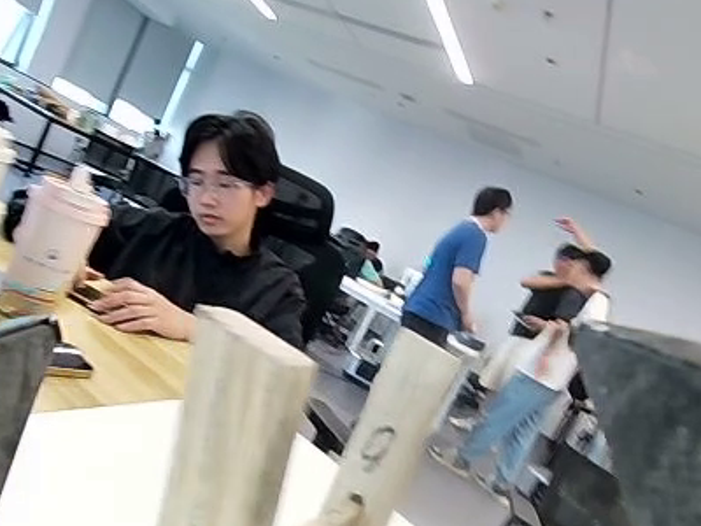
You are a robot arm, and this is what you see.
Input: The point at (144, 318) or the point at (128, 383), farther from camera? Answer in a sentence.
Output: Comparing how far the point at (144, 318) and the point at (128, 383) are from the camera, the farther is the point at (144, 318).
Input: Which of the point at (244, 121) or the point at (682, 365) is the shorter distance from the camera? Answer in a sentence.
Output: Depth-wise, of the point at (244, 121) and the point at (682, 365), the nearer is the point at (682, 365).
Input: Depth of the point at (72, 363) from the viewer? Use millimetres. Answer in a sentence.
Output: Seen from the camera, the point at (72, 363) lies at a depth of 581 mm.
Input: If I'm looking through this camera, how far away is the point at (177, 321)? Use millimetres. Answer in a sentence.
Output: From the viewpoint of this photo, the point at (177, 321) is 842 mm away.
Input: Distance of the point at (77, 172) from the lens? Use millimetres. Answer in a sentence.
Output: The image puts the point at (77, 172) at a depth of 654 mm.
Input: How much distance lies between the point at (177, 321) and the point at (244, 121), point to point? Use millimetres. Answer in a sentence.
Output: Measured point to point, the point at (177, 321) and the point at (244, 121) are 375 mm apart.
Input: How distant is the point at (144, 318) from the point at (682, 365)? Use millimetres. Answer in a sentence.
Output: The Euclidean distance from the point at (682, 365) to the point at (144, 318) measures 821 mm.
